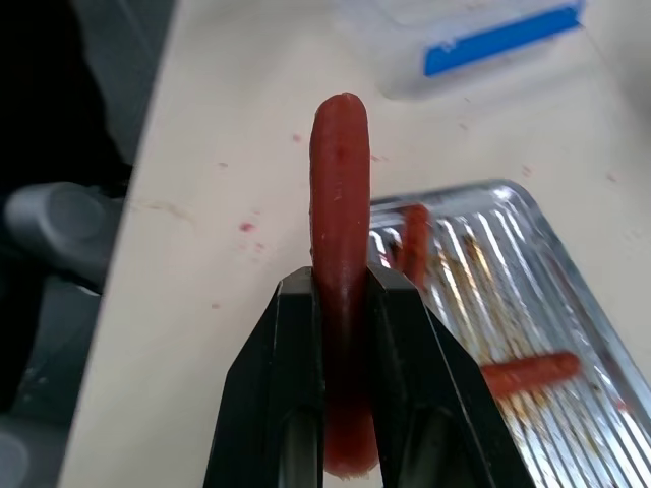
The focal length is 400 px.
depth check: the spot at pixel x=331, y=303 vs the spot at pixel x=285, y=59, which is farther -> spot at pixel x=285, y=59
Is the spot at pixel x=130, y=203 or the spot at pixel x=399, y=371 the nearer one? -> spot at pixel x=399, y=371
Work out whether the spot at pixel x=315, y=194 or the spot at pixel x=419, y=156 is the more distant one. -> spot at pixel x=419, y=156
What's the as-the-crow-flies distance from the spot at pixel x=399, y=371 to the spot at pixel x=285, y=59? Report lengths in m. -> 0.344
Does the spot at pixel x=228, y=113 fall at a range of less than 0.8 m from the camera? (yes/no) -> yes
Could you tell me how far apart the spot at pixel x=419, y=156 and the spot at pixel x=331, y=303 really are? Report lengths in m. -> 0.233
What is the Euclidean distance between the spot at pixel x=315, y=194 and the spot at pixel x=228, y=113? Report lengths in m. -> 0.256
